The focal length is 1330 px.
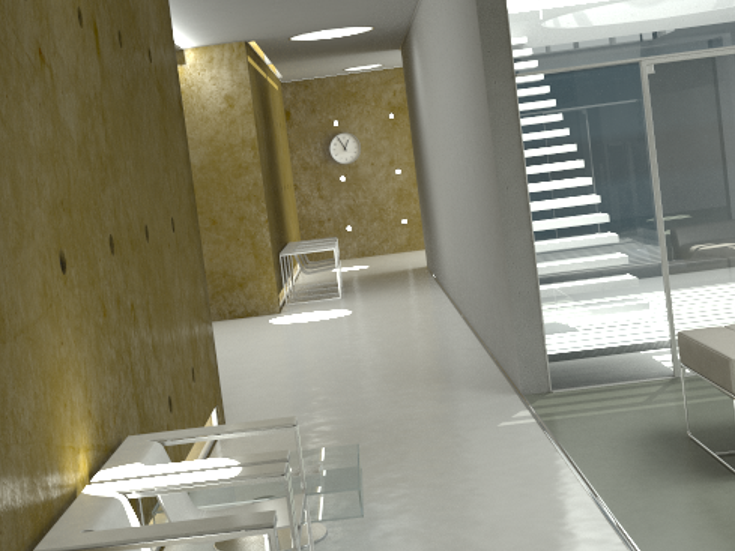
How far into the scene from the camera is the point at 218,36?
15032 millimetres

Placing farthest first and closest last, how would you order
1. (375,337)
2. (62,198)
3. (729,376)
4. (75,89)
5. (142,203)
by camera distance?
(375,337) → (142,203) → (729,376) → (75,89) → (62,198)

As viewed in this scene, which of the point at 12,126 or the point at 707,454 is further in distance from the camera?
the point at 707,454

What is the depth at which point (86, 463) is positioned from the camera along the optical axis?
190 inches

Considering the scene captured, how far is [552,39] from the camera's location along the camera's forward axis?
8.78 m

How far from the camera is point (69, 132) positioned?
523 centimetres

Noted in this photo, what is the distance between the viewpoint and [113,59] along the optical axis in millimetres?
6465

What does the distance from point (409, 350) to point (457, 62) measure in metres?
2.59

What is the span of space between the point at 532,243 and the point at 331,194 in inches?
597

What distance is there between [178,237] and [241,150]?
806 centimetres

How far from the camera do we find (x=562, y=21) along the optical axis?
8.76 metres

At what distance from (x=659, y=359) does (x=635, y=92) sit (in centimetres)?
178

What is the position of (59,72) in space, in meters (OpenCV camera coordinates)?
(-1.21, -0.80, 5.18)

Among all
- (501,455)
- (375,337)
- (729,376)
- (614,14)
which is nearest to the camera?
(729,376)

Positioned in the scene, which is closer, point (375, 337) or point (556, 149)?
point (556, 149)

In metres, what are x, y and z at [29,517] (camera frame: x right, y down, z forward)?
(-1.02, 0.73, 3.97)

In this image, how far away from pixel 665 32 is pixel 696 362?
2.84 meters

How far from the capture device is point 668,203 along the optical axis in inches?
348

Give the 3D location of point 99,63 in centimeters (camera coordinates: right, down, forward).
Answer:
(-123, -98, 608)

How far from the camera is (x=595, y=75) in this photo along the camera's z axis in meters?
8.80

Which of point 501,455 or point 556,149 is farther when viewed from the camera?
point 556,149

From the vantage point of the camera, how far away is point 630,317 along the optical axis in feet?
29.3

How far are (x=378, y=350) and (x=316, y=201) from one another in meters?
12.2
